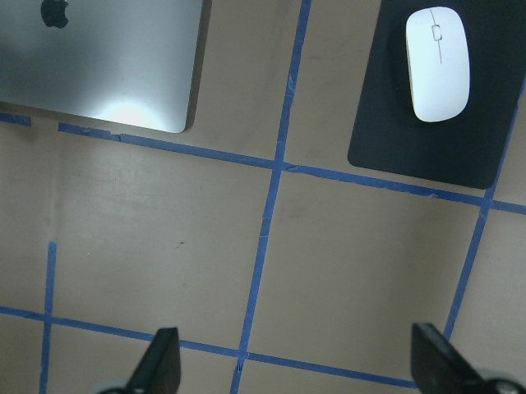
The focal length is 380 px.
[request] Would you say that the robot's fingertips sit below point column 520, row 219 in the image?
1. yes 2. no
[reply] 1
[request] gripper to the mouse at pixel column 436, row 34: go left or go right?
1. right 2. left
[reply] 1
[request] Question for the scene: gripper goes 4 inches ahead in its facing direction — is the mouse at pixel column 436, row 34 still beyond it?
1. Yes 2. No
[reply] 1
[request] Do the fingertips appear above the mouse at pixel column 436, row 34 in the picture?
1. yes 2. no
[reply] 2
